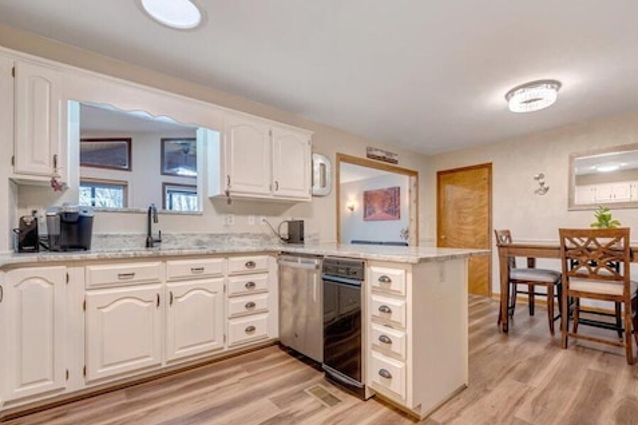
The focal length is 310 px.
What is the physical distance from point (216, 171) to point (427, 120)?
246 cm

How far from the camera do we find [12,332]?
5.34 feet

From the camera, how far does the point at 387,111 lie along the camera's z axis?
11.3ft

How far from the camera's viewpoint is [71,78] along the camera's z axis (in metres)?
2.15

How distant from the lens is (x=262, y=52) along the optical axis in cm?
239

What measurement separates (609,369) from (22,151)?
4033mm

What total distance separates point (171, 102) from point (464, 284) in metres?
2.50

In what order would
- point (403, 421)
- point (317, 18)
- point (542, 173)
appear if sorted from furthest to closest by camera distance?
point (542, 173)
point (317, 18)
point (403, 421)

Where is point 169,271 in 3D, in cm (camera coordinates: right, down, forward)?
(-99, 41, 211)

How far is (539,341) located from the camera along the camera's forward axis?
2.53 metres

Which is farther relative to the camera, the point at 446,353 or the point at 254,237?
the point at 254,237

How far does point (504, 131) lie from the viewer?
13.1ft

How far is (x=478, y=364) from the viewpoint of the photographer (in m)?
2.15

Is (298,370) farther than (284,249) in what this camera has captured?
No

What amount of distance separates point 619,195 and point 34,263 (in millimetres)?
5167

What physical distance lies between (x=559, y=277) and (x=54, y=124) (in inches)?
161

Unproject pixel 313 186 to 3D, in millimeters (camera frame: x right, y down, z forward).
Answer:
(-42, -279, 3647)

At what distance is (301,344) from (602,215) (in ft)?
9.34

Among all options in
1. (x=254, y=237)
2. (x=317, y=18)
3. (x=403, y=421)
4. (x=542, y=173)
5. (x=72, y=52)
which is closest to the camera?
(x=403, y=421)

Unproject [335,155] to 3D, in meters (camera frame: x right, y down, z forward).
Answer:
(0.22, -0.69, 3.95)

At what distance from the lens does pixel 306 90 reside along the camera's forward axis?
2.97 meters

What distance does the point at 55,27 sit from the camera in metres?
2.19

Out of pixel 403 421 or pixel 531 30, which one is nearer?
pixel 403 421
